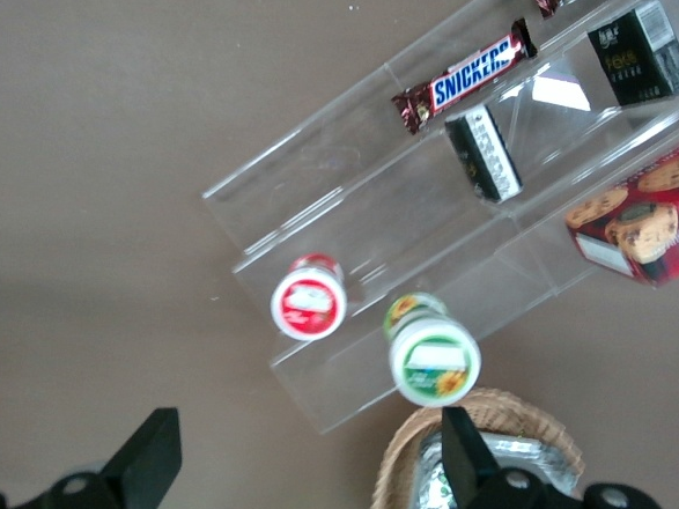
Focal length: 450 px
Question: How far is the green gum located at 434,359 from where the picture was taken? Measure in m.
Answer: roughly 0.280m

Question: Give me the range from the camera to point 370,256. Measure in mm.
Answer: roughly 502mm

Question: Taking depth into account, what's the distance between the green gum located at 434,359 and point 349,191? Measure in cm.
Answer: roughly 25.5cm

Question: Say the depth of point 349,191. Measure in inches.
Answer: roughly 19.3in

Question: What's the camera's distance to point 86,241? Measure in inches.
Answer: roughly 19.9in

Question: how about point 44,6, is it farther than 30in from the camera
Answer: no

